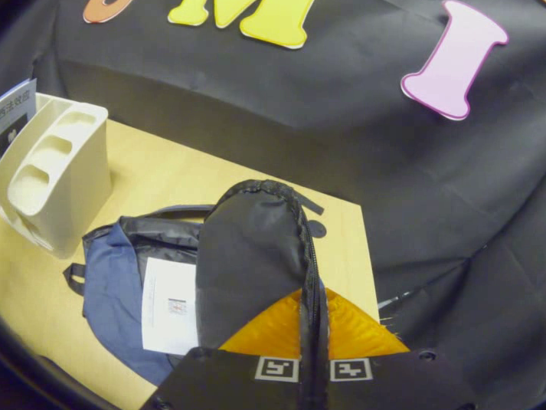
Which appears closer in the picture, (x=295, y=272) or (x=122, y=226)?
(x=295, y=272)

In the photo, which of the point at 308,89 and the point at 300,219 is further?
the point at 308,89

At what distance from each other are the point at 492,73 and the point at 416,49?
19.2 cm

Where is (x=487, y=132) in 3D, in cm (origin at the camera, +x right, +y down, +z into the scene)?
(49.4, -20.0, 41.1)

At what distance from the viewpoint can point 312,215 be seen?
2.099ft

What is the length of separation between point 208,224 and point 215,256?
3.1 cm

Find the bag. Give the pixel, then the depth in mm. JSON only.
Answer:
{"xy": [113, 293], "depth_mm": 315}

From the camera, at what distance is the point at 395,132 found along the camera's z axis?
49.7 cm

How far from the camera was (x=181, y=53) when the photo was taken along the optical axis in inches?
18.80

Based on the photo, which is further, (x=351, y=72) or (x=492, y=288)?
(x=492, y=288)

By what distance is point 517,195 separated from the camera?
0.461m

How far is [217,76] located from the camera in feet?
1.652

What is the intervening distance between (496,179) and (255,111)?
65.5cm

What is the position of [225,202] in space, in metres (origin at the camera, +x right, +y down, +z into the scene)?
(-0.037, -0.002, 0.197)

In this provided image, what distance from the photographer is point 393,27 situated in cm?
33.3

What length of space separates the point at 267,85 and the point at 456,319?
95.5 centimetres

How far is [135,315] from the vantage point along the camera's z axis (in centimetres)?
30.7

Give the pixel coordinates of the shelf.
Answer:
[53, 170]

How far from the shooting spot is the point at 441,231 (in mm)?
628
